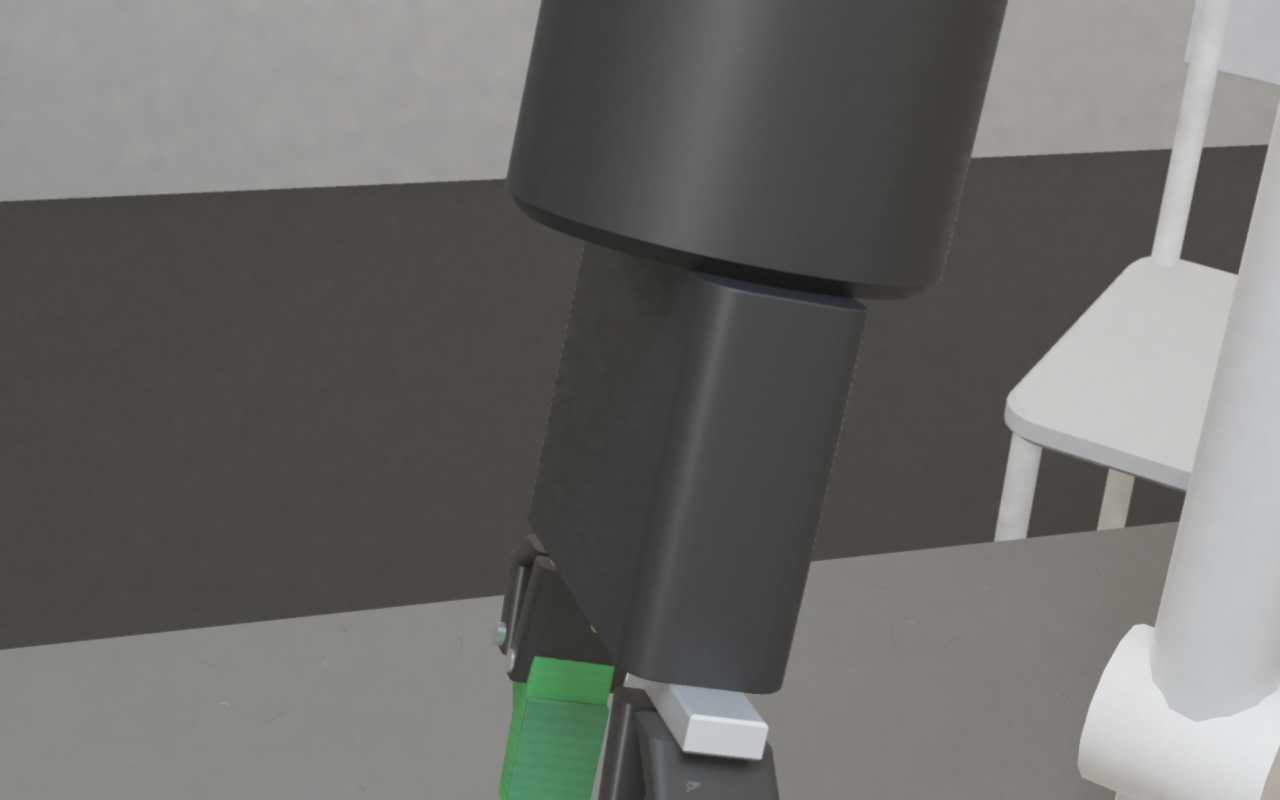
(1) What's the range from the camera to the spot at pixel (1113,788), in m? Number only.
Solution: 0.81
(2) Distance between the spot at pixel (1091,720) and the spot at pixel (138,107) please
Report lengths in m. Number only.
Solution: 2.74
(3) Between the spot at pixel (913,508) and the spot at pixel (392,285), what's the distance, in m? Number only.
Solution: 0.86
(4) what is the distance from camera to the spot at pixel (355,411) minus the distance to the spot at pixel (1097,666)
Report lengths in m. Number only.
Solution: 1.84
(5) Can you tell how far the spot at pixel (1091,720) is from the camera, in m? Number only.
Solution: 0.80
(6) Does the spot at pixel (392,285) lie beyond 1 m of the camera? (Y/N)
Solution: Y
